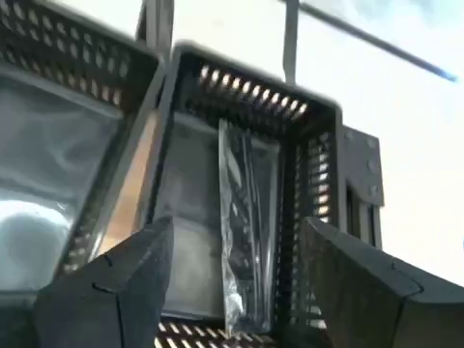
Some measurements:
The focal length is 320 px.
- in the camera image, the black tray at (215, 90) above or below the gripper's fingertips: Above
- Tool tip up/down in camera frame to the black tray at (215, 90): Up
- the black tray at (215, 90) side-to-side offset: Left by 6 millimeters
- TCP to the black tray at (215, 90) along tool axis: 109 millimeters
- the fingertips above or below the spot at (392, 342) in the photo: Above
